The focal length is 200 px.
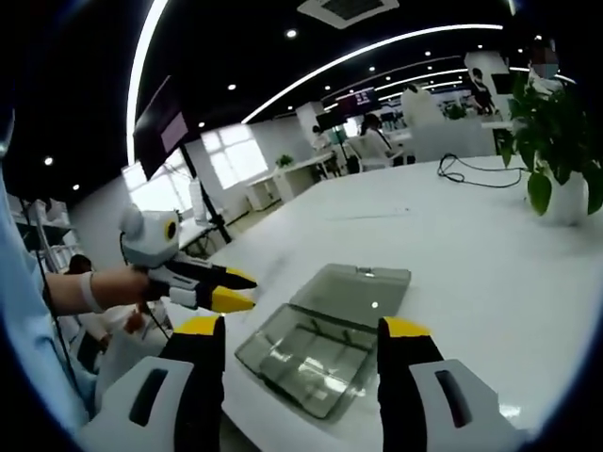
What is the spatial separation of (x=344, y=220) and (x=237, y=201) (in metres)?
4.85

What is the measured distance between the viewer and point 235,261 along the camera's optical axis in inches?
25.71

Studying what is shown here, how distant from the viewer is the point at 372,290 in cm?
27.3

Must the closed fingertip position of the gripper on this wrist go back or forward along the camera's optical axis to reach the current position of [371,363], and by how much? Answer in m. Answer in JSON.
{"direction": "forward", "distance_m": 0.046}

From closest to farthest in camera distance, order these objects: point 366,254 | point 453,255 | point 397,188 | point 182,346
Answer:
point 182,346, point 453,255, point 366,254, point 397,188

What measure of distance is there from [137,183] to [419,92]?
5.48 metres

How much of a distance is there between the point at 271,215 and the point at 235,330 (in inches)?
29.29

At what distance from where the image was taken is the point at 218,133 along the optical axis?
463.8 cm

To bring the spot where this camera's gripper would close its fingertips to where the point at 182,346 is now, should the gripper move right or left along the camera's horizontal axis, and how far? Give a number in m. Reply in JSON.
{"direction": "left", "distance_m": 0.053}

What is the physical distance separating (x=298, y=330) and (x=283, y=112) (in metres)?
6.61

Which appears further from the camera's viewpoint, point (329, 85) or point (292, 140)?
point (292, 140)

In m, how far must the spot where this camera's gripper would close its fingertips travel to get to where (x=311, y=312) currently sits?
0.15

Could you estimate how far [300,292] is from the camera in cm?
32.0

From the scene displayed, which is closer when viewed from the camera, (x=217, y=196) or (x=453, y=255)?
(x=453, y=255)

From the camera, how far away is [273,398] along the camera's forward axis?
0.18 meters

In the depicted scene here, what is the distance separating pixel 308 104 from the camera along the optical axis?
17.100 ft

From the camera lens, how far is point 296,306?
0.934 feet

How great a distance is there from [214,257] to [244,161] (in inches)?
196.22

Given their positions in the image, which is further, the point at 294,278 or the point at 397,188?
the point at 397,188

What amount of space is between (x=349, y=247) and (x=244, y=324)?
286mm

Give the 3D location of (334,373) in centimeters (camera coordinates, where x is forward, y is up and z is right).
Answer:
(19.6, -17.5, 4.0)

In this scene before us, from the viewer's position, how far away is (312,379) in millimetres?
198

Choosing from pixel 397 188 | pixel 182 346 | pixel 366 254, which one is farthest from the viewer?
pixel 397 188

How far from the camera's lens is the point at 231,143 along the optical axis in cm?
490.2

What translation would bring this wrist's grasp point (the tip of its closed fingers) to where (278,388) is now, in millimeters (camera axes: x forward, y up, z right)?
(36, -107, -29)

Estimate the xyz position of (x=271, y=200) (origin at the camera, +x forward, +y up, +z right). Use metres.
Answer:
(5.055, 0.775, -0.786)

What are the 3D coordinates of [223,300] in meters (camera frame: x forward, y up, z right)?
(0.195, -0.077, -0.085)
